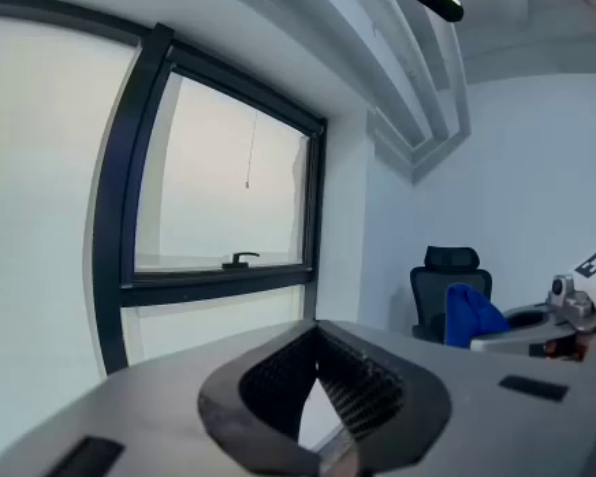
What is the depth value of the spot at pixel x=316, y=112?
Estimated at 104.5 centimetres.
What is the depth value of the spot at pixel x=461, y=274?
Estimated at 105.2 centimetres.
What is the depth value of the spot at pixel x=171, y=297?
Estimated at 64.0 centimetres.
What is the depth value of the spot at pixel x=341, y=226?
Estimated at 102.1 centimetres.
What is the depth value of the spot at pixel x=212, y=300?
Estimated at 80.1 centimetres.
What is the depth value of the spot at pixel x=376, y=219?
Estimated at 101.6 centimetres.
